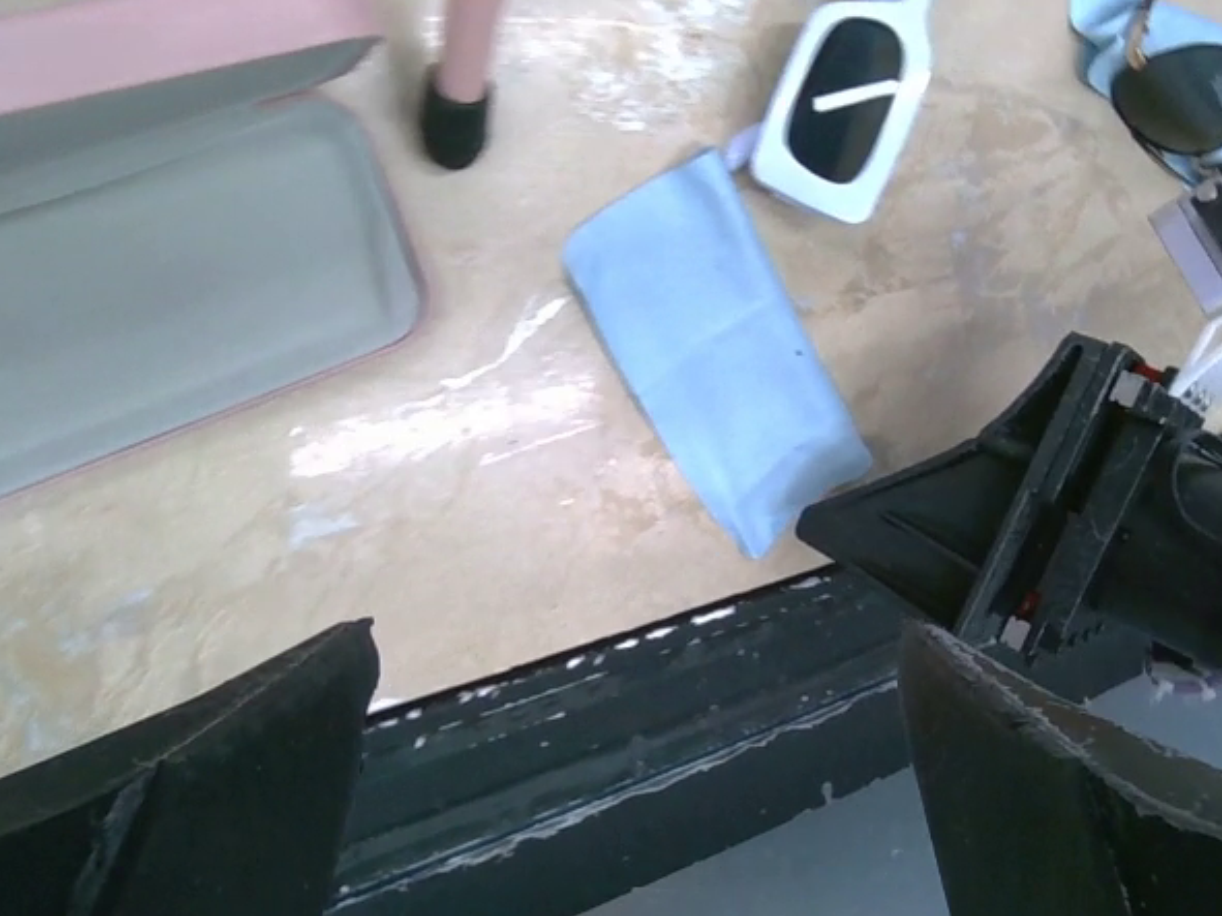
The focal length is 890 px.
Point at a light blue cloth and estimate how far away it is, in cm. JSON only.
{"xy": [673, 273], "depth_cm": 29.7}
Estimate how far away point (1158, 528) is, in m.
0.26
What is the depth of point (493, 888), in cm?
32.8
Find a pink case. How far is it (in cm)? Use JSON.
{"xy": [100, 238], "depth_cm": 22.4}
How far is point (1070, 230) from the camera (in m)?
0.38
